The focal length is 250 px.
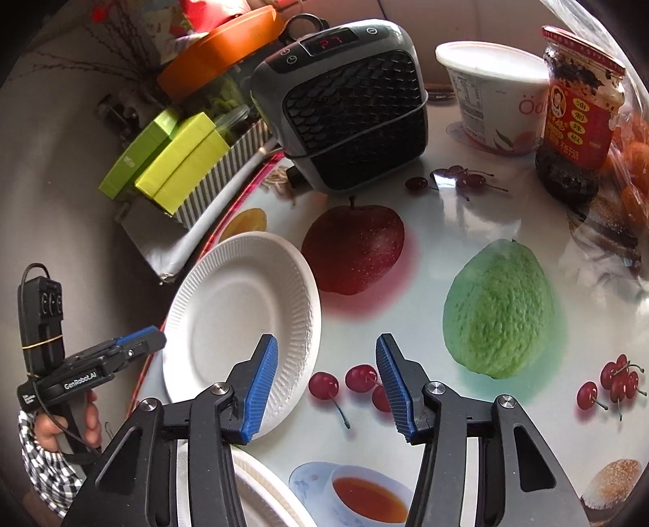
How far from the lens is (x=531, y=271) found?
0.121 meters

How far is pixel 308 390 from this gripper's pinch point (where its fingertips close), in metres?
0.045

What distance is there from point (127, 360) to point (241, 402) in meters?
0.166

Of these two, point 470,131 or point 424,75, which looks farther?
point 424,75

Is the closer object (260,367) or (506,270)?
(260,367)

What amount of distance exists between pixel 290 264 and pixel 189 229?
0.755 feet

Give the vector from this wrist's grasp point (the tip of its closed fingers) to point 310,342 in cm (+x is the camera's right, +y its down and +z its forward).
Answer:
(-0.9, 0.3, 1.6)

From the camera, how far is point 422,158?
19.8 cm

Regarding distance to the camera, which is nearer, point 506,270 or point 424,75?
point 506,270

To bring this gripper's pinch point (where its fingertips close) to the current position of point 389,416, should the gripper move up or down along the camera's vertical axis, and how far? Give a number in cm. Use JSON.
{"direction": "down", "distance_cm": 4.4}

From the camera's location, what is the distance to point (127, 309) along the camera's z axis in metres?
0.761

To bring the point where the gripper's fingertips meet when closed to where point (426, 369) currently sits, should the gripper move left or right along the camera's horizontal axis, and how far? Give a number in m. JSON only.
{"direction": "right", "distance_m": 0.058}

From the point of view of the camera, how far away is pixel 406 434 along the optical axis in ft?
0.213

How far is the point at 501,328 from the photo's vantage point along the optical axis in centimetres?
11.8

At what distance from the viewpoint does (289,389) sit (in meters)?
0.139

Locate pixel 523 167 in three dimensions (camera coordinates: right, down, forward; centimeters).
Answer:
(17.4, -9.5, 15.1)

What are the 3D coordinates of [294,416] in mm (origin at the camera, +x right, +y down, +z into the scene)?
(-19, 92, 145)

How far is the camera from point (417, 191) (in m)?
0.184

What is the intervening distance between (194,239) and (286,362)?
25.7 centimetres

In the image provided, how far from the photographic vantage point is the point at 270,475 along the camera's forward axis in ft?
0.395

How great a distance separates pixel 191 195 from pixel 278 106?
0.775 ft

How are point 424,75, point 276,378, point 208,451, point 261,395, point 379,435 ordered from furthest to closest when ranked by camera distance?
1. point 424,75
2. point 276,378
3. point 379,435
4. point 261,395
5. point 208,451

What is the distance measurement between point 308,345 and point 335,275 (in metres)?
0.058

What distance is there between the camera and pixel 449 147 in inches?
7.57

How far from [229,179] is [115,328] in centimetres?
85.7

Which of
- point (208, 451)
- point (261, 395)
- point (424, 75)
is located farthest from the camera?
point (424, 75)

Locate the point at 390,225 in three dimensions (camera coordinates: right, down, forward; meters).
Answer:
(0.050, -0.038, 0.181)
